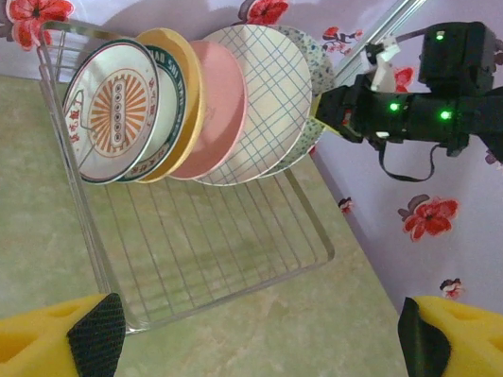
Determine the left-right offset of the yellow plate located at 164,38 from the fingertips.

12.5 centimeters left.

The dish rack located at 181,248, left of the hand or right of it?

Left.

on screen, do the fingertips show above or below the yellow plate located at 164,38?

Below.

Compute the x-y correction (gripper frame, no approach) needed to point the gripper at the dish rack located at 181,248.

11.5 centimeters left, then 27.1 centimeters down.

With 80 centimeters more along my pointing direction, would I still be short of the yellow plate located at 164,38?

No.

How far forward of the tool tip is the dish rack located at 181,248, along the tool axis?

33.2 centimeters.

